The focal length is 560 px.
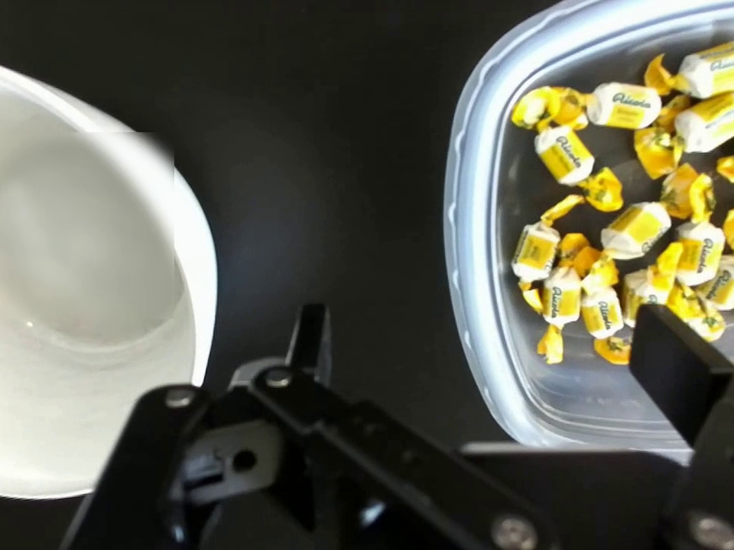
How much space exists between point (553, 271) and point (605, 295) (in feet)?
0.075

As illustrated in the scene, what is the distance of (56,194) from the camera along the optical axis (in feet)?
0.828

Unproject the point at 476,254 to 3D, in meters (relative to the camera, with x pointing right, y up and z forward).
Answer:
(0.042, 0.008, 0.215)

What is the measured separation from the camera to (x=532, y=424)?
22.3 cm

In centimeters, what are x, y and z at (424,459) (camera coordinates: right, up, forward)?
(0.9, -2.8, 8.5)

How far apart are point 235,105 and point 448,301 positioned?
0.411ft

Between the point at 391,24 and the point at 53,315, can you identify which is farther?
the point at 53,315

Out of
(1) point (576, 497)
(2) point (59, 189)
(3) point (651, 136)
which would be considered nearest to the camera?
(1) point (576, 497)

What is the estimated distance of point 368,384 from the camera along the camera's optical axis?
0.271 meters

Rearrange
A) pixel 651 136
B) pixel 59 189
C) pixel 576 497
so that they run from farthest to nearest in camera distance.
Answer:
pixel 59 189 > pixel 651 136 > pixel 576 497

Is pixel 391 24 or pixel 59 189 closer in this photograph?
pixel 391 24

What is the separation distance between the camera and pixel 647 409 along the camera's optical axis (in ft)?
0.787

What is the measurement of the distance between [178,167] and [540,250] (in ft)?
0.522

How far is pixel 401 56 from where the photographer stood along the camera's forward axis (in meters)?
0.223

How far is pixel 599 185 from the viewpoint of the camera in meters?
0.223

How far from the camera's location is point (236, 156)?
24.4cm

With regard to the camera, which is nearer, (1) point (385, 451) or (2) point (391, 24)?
(1) point (385, 451)

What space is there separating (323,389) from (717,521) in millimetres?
69

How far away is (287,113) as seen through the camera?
0.235 m

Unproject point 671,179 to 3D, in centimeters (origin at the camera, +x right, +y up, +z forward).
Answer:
(12.1, 3.8, 22.0)

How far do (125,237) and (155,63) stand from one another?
77 mm

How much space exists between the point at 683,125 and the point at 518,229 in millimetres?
72

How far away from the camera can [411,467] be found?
3.27 inches
